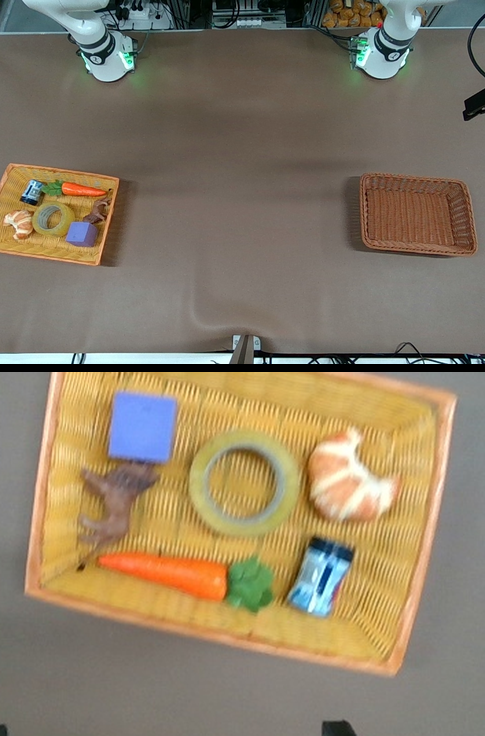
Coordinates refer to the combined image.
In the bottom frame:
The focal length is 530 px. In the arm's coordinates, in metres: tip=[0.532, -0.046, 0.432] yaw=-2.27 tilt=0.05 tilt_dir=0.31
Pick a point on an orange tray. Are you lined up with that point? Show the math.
Orange tray: pixel (55, 467)
Going straight down, the gripper lands at: (206, 556)
Error right in the picture: about -0.148 m
Error up in the picture: about 0.099 m
Picture right, in the arm's axes = (cos(yaw), sin(yaw)) = (cos(-2.27), sin(-2.27)) = (-0.644, -0.765)
Picture up, in the arm's axes = (-sin(yaw), cos(yaw)) = (0.765, -0.644)
Move = error right * picture right + error up * picture up = -0.148 * (-0.644, -0.765) + 0.099 * (0.765, -0.644) = (0.171, 0.049) m
Goal = tip + move = (0.532, -0.046) + (0.171, 0.049) = (0.703, 0.003) m
Length of the move = sqrt(0.171^2 + 0.049^2) = 0.178 m
Lined up (within 0.02 m)? 0.178 >= 0.02, so no
